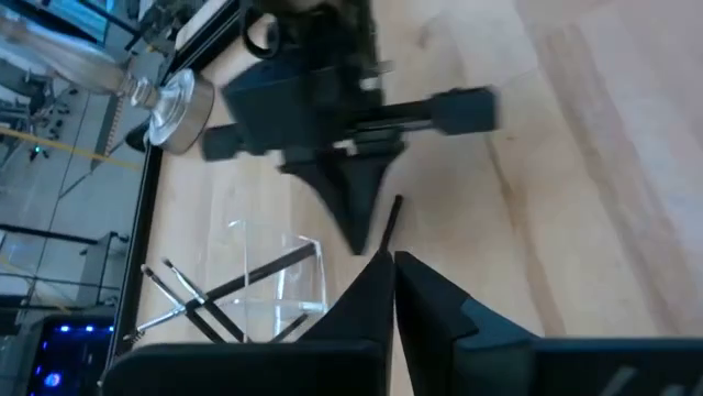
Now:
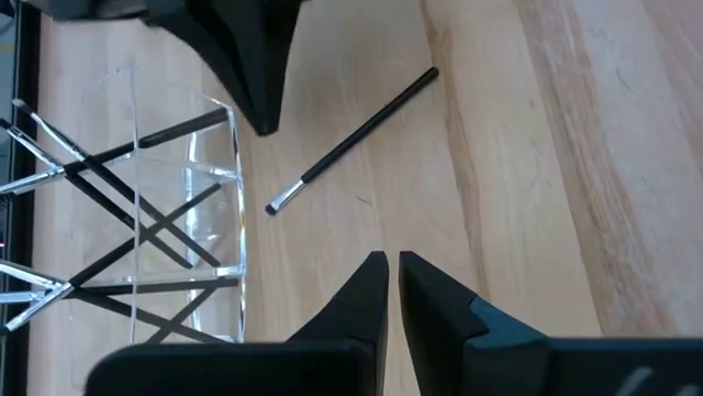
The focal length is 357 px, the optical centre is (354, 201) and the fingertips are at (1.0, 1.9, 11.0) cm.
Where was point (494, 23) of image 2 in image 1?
[567, 182]
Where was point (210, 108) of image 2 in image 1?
[299, 244]
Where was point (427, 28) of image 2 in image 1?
[502, 186]
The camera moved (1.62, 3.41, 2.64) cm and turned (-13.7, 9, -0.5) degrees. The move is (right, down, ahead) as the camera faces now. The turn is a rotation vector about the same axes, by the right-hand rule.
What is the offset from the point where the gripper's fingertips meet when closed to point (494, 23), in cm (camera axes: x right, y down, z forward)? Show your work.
Same point in image 1: (567, 182)
Lens distortion: small
Corrected for the turn = (567, 182) rotated by (13.7, -9, 0.5) degrees = (504, 100)
Disparity in y = 100 - 23 = 77 px
Pixels from centre = 100 - 201 = -101 px
Depth = (focal length * move down - pixels from centre * move ahead) / disparity = (357 * 3.41 - (-101) * 2.64) / 77 = (1217.37 - (-266.64)) / 77 = 1484.01 / 77 = 19.3 cm
Right of the camera ≈ 7.7 cm
Down from the camera ≈ -9.7 cm
From the fingertips = (right, down, depth) - fingertips = (7.7, -9.7, 19.3) - (1.0, 1.9, 11.0) = (6.7, -11.6, 8.3) cm
If I closed now, would that point be between the fingertips? no
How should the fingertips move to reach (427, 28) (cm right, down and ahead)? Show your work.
Same point in image 1: (502, 186)
Lens distortion: small
Corrected for the turn = (502, 186) rotated by (13.7, -9, 0.5) degrees = (444, 102)
Disparity in y = 102 - 28 = 74 px
Pixels from centre = 102 - 201 = -99 px
Depth = (focal length * move down - pixels from centre * move ahead) / disparity = (357 * 3.41 - (-99) * 2.64) / 74 = (1217.37 - (-261.36)) / 74 = 1478.73 / 74 = 20.0 cm
Right of the camera = (x - centre x) * depth / focal length = (427 - 354) * 20.0 / 357 = 4.1 cm
Down from the camera = (y - centre y) * depth / focal length = (28 - 201) * 20.0 / 357 = -9.7 cm
From the fingertips = (right, down, depth) - fingertips = (4.1, -9.7, 20.0) - (1.0, 1.9, 11.0) = (3.1, -11.6, 9.0) cm
If I closed now, would that point be between the fingertips? no
